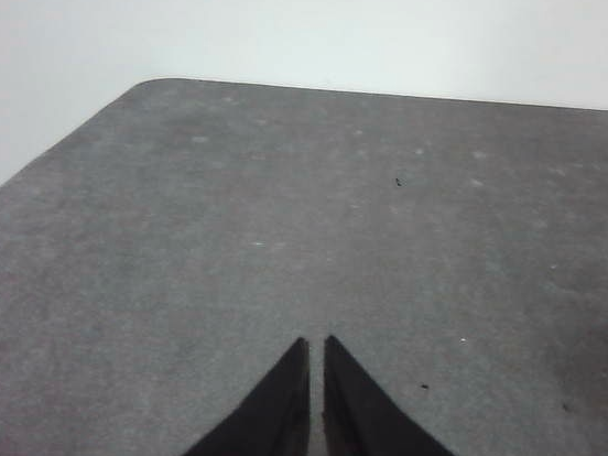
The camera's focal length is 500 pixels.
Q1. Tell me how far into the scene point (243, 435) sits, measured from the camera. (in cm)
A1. 8.0 centimeters

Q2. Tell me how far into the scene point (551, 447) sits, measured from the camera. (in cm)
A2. 23.7 centimeters

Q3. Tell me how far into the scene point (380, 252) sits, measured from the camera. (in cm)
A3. 37.1 centimeters

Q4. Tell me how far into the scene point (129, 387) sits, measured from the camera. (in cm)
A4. 26.0 centimeters

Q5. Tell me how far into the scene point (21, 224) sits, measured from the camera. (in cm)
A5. 38.4 centimeters

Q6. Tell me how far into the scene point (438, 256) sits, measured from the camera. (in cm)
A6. 37.1 centimeters

